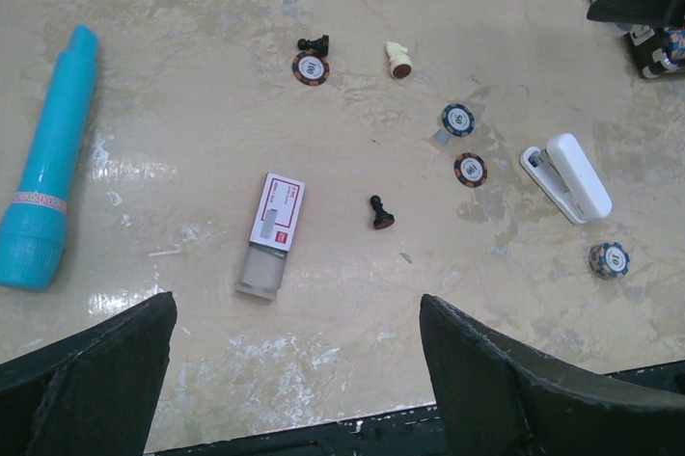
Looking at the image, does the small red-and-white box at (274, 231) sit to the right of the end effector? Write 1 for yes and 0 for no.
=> 0
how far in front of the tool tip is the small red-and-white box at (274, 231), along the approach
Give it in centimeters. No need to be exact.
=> 17 centimetres.
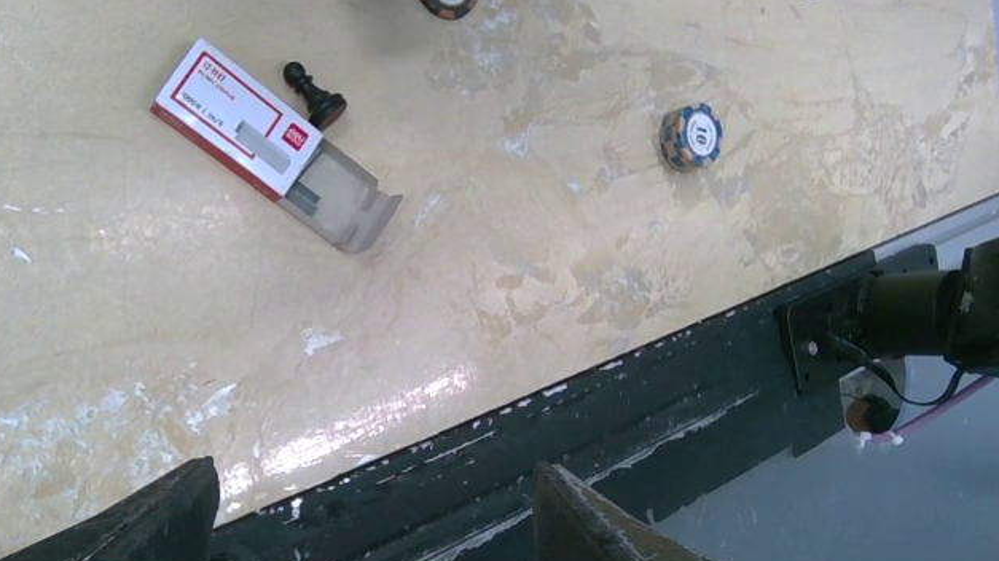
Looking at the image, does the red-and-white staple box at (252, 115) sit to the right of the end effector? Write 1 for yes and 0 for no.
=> 0
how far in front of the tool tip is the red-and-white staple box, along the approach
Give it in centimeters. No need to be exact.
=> 21 centimetres.
